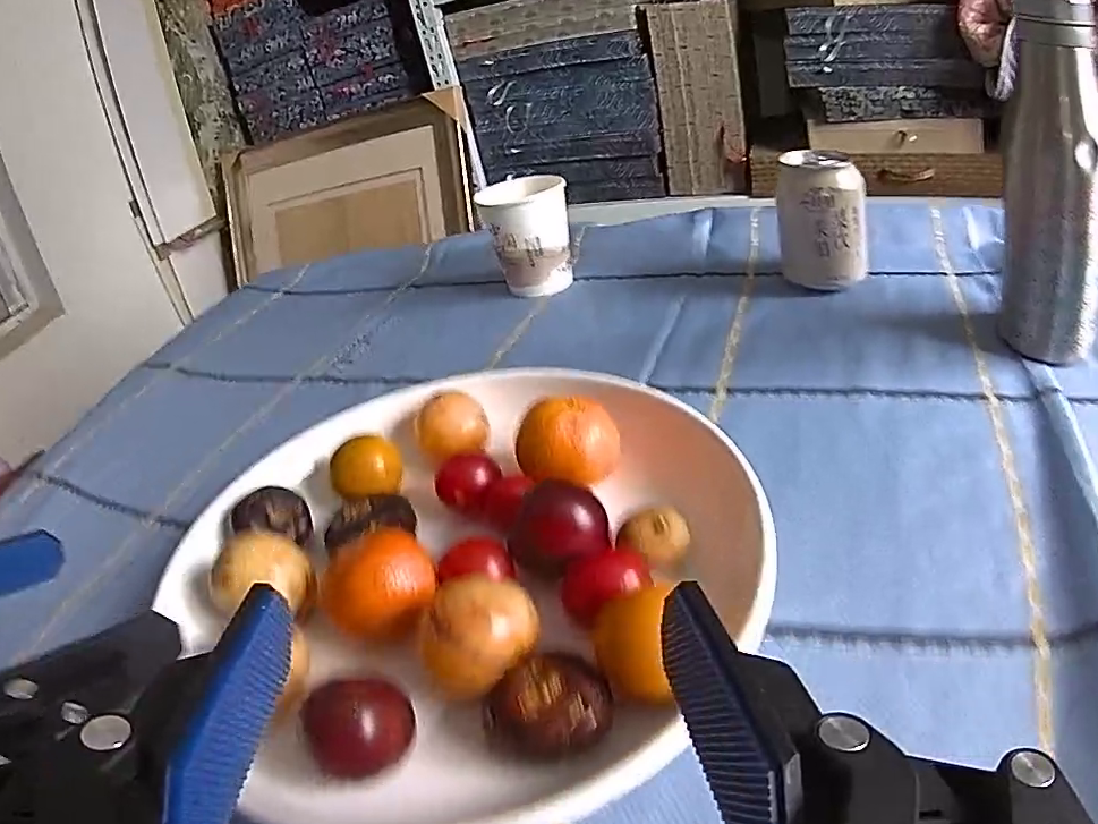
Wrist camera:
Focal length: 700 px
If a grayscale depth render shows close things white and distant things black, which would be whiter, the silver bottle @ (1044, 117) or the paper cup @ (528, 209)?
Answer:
The silver bottle
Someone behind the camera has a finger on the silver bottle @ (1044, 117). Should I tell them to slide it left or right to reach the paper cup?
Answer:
Left
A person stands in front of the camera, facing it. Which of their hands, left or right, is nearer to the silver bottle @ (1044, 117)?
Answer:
Left
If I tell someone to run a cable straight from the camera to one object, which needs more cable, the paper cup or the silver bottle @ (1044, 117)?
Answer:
The paper cup
